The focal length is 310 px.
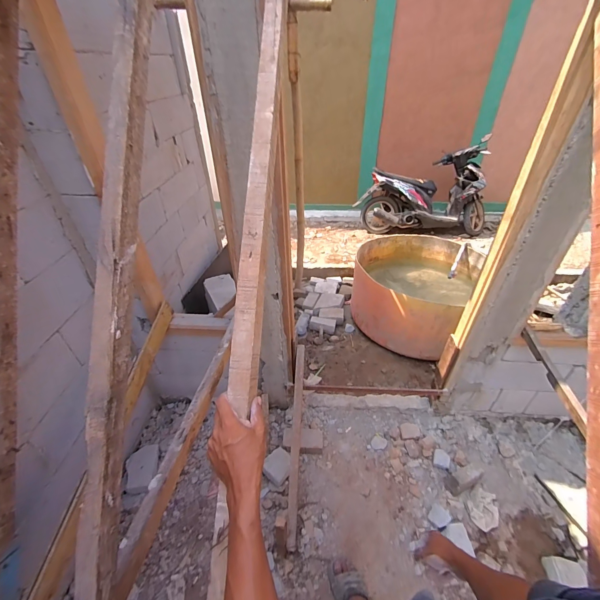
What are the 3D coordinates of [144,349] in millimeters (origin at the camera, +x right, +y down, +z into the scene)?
(-666, 214, 1315)

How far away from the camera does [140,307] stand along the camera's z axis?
4.780 ft

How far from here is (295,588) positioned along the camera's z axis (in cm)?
123.3

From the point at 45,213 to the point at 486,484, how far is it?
230.6cm

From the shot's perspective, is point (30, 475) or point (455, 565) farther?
point (30, 475)

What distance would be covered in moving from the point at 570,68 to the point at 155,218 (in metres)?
1.821

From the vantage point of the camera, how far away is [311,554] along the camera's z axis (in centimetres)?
131.8

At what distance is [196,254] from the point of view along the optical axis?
241.2 cm

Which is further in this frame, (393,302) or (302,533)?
(393,302)

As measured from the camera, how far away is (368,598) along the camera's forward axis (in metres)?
1.186

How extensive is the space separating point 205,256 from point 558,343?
2.383 m

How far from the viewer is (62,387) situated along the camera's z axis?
1.161 meters

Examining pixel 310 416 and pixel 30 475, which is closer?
pixel 30 475

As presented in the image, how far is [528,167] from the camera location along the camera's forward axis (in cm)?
101.7

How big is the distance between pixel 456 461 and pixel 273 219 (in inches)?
62.50

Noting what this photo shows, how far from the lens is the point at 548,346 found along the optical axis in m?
1.426

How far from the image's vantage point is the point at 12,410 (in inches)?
31.08

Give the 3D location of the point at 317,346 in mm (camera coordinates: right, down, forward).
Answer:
(136, 358, 2373)

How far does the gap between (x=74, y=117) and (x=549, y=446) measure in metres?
2.660

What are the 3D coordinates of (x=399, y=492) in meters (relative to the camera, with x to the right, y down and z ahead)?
(0.491, 0.952, 1.519)

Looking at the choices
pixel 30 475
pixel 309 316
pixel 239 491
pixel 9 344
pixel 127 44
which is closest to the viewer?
pixel 239 491

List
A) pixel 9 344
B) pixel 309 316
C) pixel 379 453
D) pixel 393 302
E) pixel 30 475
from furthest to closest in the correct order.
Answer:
pixel 309 316, pixel 393 302, pixel 379 453, pixel 30 475, pixel 9 344

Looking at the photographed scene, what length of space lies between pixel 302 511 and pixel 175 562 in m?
0.565
